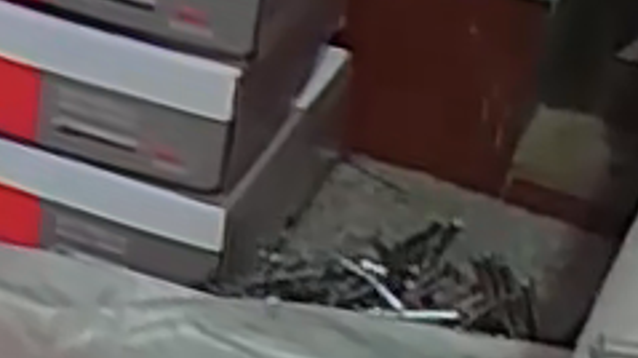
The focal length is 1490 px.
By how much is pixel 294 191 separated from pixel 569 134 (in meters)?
0.280

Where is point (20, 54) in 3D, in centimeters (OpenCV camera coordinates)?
(-22.5, -9.4, 111.0)

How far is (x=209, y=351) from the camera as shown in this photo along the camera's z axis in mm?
1053

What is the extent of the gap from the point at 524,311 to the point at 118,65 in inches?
17.28

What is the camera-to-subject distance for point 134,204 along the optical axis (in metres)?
1.173

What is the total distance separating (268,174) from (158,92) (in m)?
0.216

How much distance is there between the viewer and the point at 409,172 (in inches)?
56.38

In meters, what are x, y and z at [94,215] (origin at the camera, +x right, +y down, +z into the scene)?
(-0.181, 0.029, 1.192)

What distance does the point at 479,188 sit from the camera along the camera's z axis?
1.463 metres

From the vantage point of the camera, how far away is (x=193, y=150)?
1.119 m

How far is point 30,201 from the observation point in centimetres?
120.0

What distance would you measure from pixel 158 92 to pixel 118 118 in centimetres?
4.9

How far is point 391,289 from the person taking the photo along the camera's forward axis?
4.175 ft

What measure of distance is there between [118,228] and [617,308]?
63.4 centimetres

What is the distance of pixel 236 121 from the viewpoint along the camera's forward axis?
110.5 cm

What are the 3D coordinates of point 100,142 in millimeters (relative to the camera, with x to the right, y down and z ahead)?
(-169, -28, 1142)

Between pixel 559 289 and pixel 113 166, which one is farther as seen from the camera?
pixel 559 289

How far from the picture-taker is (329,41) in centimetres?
134.2

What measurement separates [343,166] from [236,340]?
35.3cm

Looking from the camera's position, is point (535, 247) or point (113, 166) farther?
point (535, 247)
